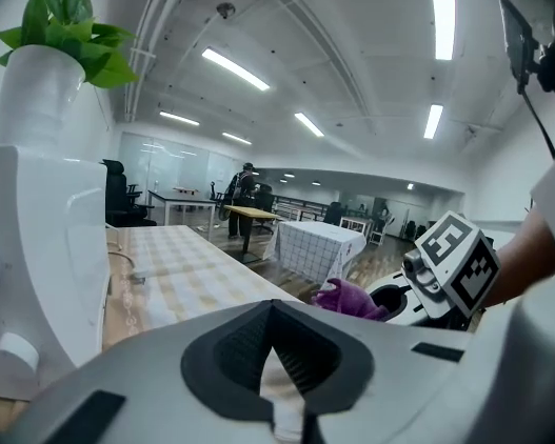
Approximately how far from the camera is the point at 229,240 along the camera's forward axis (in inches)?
114.26

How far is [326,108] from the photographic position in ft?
11.63

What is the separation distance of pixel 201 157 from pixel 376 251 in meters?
6.18

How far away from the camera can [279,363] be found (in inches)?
7.62

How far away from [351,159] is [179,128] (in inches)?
212.95

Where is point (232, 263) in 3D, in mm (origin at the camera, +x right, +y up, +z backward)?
(-148, -137, -499)

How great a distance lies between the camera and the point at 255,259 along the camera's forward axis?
7.472ft

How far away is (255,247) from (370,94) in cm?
379.0

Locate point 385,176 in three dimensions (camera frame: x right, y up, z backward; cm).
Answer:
(297.3, 124.8, -384.1)

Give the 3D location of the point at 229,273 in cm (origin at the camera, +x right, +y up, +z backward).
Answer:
(-14.0, -15.0, -43.8)

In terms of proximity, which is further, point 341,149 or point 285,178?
point 285,178

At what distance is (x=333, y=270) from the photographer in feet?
3.58

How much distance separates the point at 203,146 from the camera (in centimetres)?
484.5

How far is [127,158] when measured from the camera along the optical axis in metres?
3.28

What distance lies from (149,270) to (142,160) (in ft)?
17.27

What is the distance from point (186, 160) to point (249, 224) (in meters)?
4.09

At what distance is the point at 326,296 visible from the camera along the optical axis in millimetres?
182

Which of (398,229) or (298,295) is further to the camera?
(398,229)

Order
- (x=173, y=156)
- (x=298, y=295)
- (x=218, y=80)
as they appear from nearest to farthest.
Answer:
(x=298, y=295) < (x=218, y=80) < (x=173, y=156)

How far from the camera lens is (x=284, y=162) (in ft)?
17.08

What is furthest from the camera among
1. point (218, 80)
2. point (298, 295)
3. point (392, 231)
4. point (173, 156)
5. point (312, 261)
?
point (392, 231)

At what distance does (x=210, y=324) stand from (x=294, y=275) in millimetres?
2108

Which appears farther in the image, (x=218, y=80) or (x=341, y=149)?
(x=341, y=149)
